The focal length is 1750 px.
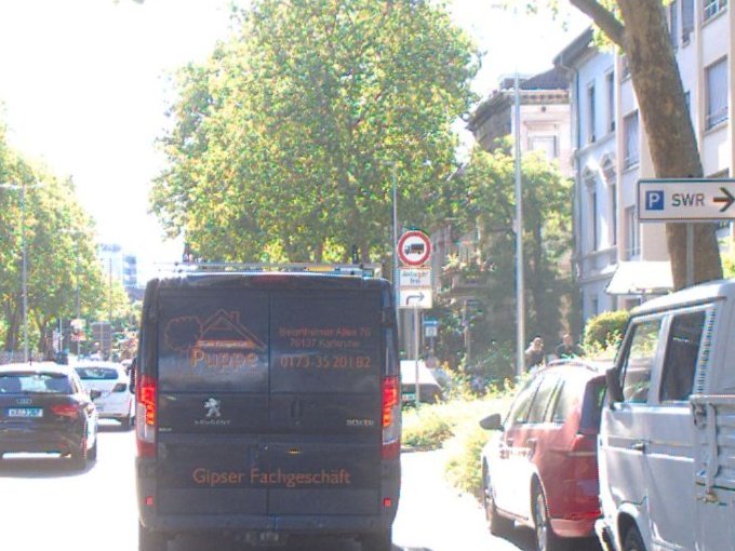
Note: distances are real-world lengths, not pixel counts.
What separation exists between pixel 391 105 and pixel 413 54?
217cm

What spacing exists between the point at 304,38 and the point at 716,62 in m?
23.7

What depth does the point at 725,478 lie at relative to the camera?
26.6 ft

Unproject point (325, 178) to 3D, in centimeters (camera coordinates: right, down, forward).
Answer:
(-164, -360, 6868)

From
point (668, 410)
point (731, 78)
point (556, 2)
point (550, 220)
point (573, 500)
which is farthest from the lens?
point (550, 220)

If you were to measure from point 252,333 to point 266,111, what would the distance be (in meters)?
56.2

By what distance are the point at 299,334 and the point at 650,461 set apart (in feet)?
12.8

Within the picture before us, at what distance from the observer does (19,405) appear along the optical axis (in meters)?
23.8

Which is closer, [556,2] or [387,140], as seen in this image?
[556,2]

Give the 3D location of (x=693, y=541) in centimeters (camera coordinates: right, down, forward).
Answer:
(161, 126, 870)

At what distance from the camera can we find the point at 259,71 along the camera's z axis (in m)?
72.3

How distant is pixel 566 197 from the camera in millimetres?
69826

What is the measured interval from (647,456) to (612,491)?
1021 millimetres

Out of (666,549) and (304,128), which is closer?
(666,549)

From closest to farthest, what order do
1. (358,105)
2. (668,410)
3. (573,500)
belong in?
(668,410) < (573,500) < (358,105)

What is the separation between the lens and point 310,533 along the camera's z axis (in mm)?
12634

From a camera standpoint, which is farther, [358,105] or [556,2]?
[358,105]

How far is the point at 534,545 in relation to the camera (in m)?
14.3

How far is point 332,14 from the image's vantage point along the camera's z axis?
222 feet

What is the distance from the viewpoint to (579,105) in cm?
6792

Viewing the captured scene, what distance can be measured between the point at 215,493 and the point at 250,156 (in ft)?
180

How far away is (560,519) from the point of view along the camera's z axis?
12.8 meters

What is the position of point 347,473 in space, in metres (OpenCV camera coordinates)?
(-0.15, 1.38, 12.70)
